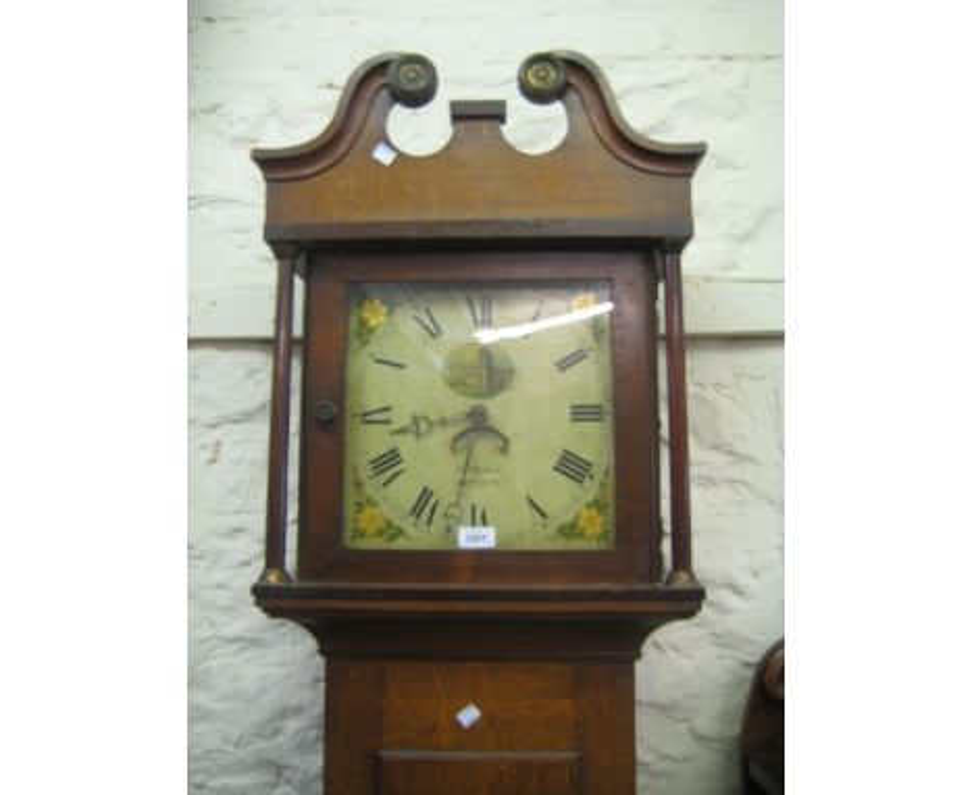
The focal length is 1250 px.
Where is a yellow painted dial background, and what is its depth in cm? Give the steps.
Pixel: (506, 411)
Opposite edges: (348, 369), (612, 473)
Size in pixels = √((612 - 348)² + (473 - 369)²) = 284 px
Physical size ≈ 32.0 cm
Depth = focal length · physical size / size in pixels = 1250 · 32.0 / 284 = 140.8 cm
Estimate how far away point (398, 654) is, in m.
1.42
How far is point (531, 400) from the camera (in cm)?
141.0
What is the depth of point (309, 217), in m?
1.40
